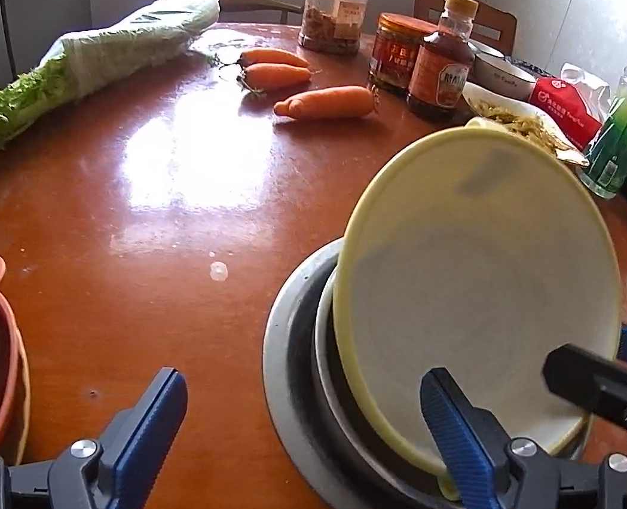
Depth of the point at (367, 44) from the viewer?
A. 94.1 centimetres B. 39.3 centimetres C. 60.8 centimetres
C. 60.8 centimetres
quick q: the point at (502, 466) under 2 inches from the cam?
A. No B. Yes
A. No
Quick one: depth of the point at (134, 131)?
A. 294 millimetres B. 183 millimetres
A. 294 millimetres
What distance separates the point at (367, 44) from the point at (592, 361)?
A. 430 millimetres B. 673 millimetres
B. 673 millimetres
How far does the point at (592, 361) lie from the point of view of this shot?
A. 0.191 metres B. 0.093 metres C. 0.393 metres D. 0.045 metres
B. 0.093 metres
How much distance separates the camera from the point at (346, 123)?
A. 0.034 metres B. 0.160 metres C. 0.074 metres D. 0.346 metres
D. 0.346 metres
